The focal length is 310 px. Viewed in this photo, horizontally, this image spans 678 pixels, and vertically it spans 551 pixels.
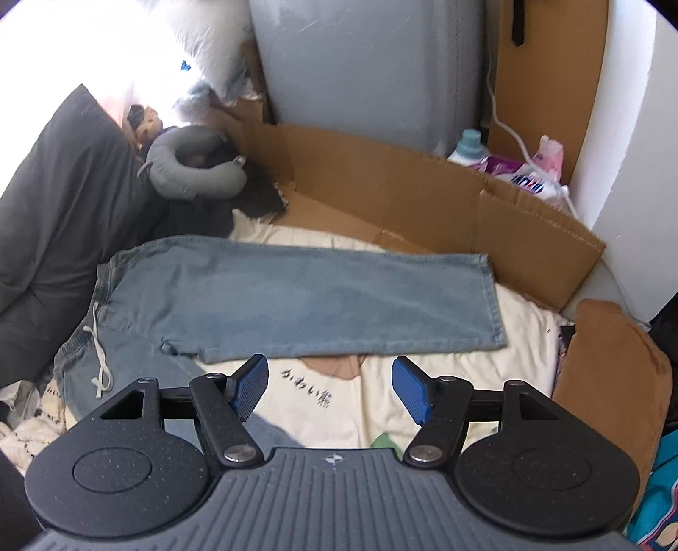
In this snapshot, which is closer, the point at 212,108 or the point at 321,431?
the point at 321,431

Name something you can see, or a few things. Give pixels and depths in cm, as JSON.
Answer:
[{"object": "cream blanket", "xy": [526, 339], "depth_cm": 50.3}, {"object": "jeans", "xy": [297, 301], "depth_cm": 63.1}]

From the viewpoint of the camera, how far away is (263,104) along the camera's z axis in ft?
2.331

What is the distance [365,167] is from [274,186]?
0.317 m

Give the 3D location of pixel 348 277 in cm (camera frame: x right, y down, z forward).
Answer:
(3.0, 1.3, 65.3)

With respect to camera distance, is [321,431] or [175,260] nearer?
[321,431]

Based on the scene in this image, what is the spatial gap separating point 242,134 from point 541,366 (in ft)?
3.122

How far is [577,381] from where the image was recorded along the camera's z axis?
0.322 m

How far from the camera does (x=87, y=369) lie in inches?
21.95

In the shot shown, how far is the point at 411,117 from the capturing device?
1.915 ft

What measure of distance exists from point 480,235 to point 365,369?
34.6cm

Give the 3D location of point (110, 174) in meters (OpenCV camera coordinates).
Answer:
(-0.569, -0.247, 0.610)

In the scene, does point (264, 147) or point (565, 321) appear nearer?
point (565, 321)

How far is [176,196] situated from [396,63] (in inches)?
24.02

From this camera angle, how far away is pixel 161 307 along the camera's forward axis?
0.635 meters

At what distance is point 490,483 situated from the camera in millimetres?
42

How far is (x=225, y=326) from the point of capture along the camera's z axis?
609mm

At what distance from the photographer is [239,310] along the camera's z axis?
63.0 centimetres
